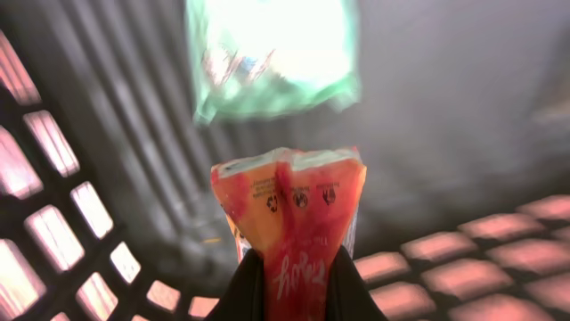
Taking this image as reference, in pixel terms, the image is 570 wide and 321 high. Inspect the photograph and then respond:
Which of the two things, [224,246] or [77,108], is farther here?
[224,246]

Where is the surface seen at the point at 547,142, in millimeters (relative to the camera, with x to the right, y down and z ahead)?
(150, -11, 165)

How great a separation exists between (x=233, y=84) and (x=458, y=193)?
0.14 m

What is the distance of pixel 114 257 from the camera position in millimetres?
139

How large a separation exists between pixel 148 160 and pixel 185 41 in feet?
0.21

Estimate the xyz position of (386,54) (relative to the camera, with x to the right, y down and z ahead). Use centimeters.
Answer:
(5.1, -5.4, 14.7)

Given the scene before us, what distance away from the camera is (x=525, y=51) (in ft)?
0.49

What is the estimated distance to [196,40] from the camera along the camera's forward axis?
0.14 metres

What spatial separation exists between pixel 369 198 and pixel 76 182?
150 millimetres

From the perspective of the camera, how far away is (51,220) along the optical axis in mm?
115

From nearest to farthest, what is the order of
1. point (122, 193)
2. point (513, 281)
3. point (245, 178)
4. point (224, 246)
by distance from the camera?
point (245, 178) → point (513, 281) → point (122, 193) → point (224, 246)

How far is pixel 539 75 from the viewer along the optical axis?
154 mm

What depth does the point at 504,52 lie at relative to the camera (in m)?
0.15

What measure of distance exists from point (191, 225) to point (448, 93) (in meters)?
0.16

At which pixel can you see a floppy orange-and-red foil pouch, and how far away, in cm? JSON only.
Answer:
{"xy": [289, 205], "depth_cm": 7.9}

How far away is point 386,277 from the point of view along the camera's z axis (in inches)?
5.77

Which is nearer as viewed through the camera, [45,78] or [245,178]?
[245,178]

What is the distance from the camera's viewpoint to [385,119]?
0.16 metres

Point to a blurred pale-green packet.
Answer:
(272, 53)
